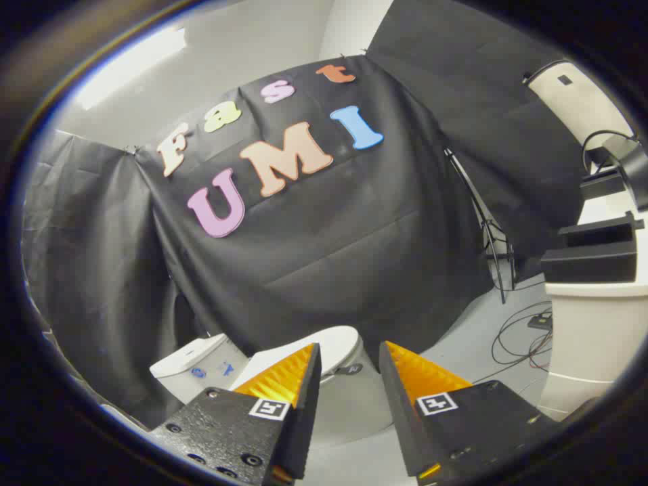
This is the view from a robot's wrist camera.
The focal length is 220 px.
> Under 70 in from the camera, the black cloth wall at pixel (332, 250)? Reply YES or NO.
YES
> What's the distance between the spot at (348, 317) and the spot at (494, 360)? Roughly is fine.
23 in
> Give the pixel coordinates of a thin stand.
(485, 227)
